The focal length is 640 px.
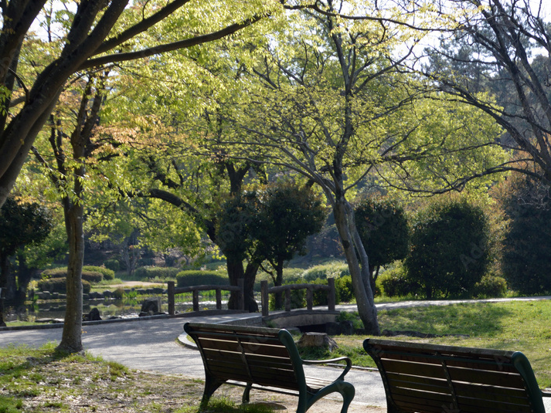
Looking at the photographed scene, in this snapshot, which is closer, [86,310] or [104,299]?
[86,310]

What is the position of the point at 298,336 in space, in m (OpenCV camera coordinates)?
(0.54, 3.00, 14.80)

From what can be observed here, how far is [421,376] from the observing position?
15.0ft

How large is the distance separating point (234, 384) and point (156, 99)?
5780mm

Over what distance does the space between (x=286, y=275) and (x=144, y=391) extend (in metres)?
34.4

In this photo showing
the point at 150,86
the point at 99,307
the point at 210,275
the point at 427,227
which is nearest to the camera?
the point at 150,86

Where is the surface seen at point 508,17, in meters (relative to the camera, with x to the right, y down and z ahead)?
(5.78, -4.71, 15.68)

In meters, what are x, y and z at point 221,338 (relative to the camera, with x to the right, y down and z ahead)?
(-0.51, 1.25, 6.11)

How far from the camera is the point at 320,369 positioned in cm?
933

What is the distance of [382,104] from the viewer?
55.9 feet

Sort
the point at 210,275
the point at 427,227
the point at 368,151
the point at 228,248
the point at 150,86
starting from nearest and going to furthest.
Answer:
1. the point at 150,86
2. the point at 368,151
3. the point at 228,248
4. the point at 427,227
5. the point at 210,275

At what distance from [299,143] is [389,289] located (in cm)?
1325

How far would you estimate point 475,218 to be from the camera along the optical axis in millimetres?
25198

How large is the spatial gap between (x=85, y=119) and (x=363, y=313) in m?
8.63

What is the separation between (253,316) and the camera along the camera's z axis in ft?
56.5

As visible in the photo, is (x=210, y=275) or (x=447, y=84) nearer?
(x=447, y=84)

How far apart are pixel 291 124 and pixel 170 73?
23.3 ft

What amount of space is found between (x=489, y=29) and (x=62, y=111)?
13.1 metres

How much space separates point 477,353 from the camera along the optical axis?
4062mm

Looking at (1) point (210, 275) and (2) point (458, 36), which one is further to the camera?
(1) point (210, 275)

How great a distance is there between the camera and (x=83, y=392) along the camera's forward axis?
7024mm

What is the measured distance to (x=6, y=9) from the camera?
6.43 meters

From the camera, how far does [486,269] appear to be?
2554cm
